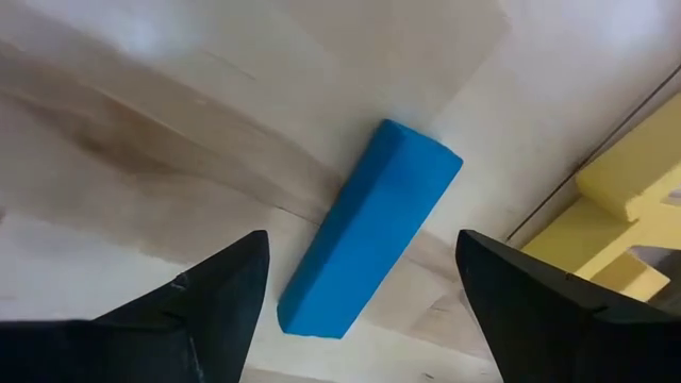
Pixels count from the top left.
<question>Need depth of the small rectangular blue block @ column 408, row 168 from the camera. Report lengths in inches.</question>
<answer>4.5 inches</answer>
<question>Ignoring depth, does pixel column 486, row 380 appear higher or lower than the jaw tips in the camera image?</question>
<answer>lower</answer>
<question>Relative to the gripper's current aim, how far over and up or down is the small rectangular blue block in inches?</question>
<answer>0.5 inches to the right and 0.9 inches up</answer>
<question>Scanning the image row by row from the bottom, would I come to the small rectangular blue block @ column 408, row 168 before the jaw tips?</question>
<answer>no</answer>
